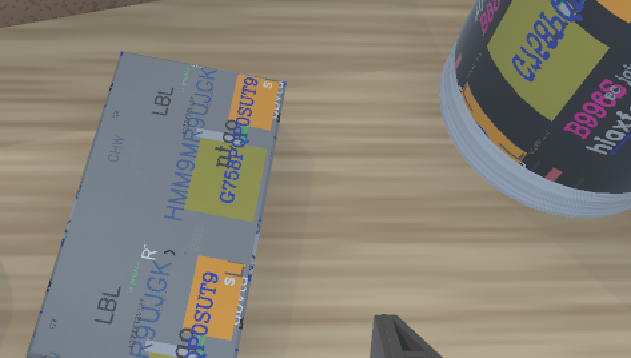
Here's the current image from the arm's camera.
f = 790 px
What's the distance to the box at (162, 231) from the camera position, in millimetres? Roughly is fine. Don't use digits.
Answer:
One hundred seventy-seven millimetres
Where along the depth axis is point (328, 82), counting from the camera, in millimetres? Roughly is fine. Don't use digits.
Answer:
Two hundred twenty-eight millimetres
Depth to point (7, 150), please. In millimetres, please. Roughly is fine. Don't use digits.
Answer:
Two hundred three millimetres
